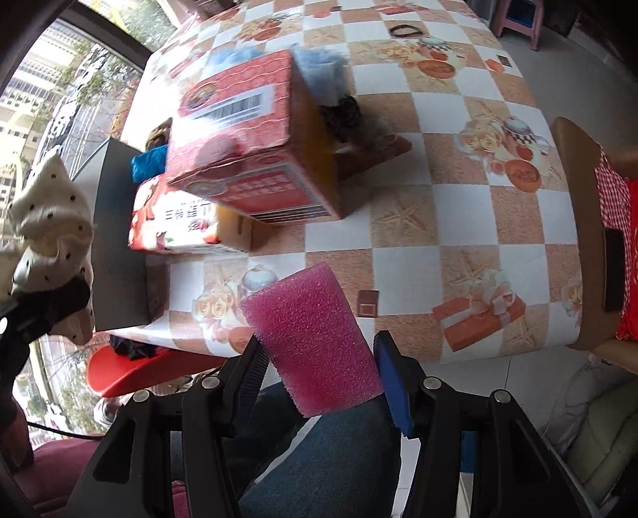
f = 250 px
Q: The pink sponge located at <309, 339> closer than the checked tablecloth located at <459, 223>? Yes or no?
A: yes
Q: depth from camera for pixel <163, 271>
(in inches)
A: About 11.6 inches.
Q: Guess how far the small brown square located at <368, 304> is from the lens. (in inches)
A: I'd say 8.9 inches.
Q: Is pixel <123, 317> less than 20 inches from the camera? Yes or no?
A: yes
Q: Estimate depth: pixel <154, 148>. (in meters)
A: That's 0.250 meters.
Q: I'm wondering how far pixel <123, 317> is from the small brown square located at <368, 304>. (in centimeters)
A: Somewhere around 31.4 centimeters.
